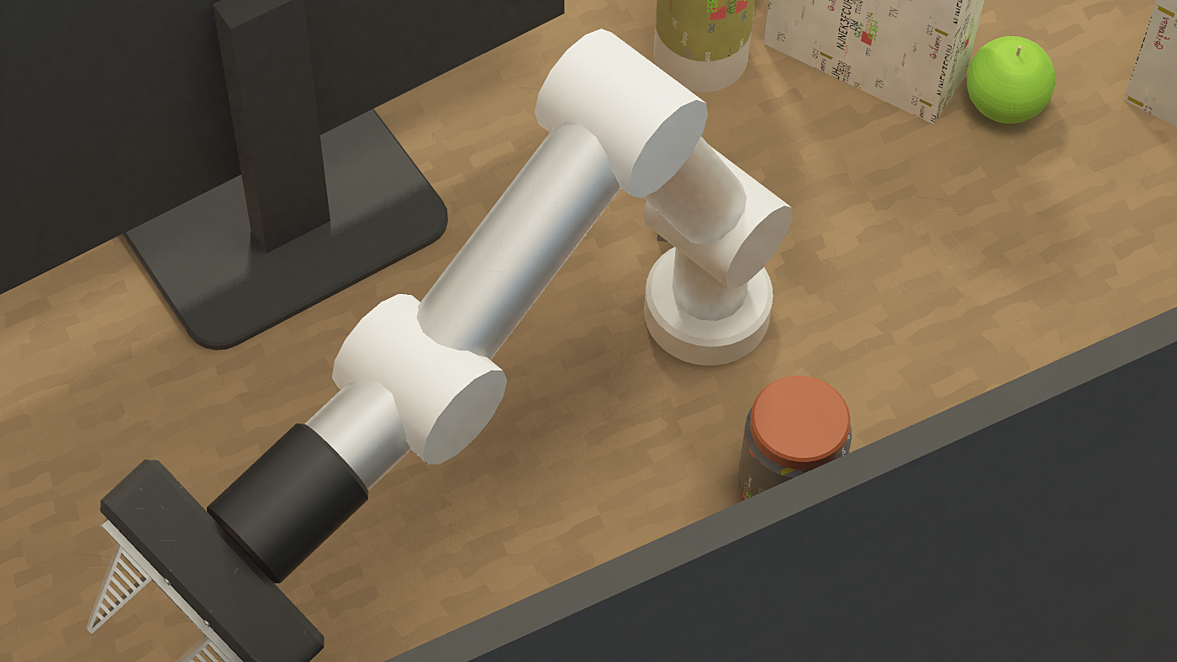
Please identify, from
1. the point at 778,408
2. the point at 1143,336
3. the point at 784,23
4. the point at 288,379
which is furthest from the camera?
the point at 784,23

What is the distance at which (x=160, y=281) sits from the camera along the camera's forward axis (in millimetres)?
1880

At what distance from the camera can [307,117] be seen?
1.791 metres

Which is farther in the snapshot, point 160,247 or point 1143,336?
point 160,247

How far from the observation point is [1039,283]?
6.255 ft

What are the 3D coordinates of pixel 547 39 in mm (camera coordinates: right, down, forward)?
(-33, -234, 2019)

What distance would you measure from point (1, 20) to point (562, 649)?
0.539m

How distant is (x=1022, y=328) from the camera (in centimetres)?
188.5

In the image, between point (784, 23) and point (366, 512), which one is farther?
point (784, 23)

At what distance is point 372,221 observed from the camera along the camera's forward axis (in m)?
1.912

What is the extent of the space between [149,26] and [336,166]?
1.001 feet

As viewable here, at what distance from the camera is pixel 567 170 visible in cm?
150.5

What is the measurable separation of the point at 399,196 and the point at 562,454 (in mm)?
253

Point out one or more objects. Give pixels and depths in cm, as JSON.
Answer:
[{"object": "monitor", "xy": [215, 112], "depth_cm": 177.1}]

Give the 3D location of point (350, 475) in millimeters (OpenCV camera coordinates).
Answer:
(-140, 85, 1479)

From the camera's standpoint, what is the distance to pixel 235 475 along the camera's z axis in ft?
5.927

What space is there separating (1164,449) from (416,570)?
523mm

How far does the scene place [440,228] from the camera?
75.20 inches
